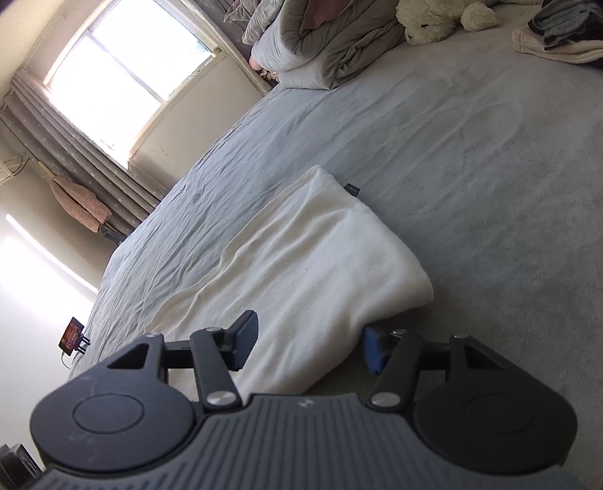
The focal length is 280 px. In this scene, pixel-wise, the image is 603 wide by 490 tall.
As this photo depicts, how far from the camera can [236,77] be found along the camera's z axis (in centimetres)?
195.7

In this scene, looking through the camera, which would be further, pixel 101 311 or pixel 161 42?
pixel 161 42

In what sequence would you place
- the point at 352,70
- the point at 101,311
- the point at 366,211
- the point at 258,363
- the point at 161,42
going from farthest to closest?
1. the point at 161,42
2. the point at 101,311
3. the point at 352,70
4. the point at 366,211
5. the point at 258,363

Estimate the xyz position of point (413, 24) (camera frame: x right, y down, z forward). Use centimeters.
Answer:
(20.0, -41.4, 36.0)

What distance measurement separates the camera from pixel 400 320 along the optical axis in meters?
0.140

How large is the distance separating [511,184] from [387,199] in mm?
106

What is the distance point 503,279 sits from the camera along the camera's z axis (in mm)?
121

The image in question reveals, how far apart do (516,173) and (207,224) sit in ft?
1.616

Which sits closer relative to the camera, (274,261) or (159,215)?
(274,261)

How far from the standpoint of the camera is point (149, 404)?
4.8 centimetres

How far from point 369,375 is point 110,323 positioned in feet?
2.736

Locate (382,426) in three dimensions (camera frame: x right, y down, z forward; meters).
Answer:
(0.016, 0.035, 0.046)

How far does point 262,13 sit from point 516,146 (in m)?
0.799

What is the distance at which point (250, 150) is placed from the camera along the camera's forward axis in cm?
66.4

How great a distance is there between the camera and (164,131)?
6.804 ft

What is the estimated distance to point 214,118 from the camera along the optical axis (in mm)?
2121

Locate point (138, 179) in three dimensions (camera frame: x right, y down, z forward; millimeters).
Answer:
(-1457, -624, 2104)

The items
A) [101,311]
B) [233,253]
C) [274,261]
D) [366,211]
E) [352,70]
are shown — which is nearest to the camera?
[366,211]

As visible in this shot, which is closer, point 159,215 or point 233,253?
point 233,253

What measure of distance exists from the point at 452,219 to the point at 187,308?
311 mm

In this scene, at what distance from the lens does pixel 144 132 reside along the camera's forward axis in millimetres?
2025

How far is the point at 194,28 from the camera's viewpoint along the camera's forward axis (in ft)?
5.556
